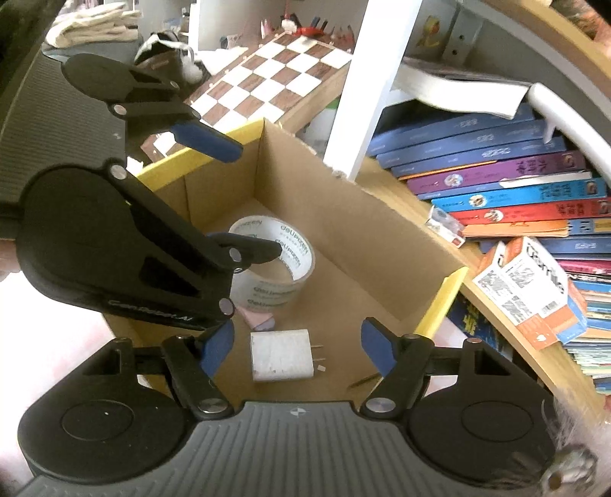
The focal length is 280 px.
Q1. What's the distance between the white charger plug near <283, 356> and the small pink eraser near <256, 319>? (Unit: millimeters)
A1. 44 millimeters

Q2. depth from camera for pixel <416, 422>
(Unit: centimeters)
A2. 4.6 centimeters

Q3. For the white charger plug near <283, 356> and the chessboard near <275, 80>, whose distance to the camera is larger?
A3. The chessboard

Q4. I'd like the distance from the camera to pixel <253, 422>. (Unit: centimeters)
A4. 4.9 centimeters

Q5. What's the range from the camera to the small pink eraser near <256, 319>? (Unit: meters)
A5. 0.252 meters

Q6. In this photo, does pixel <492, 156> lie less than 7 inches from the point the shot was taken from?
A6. No

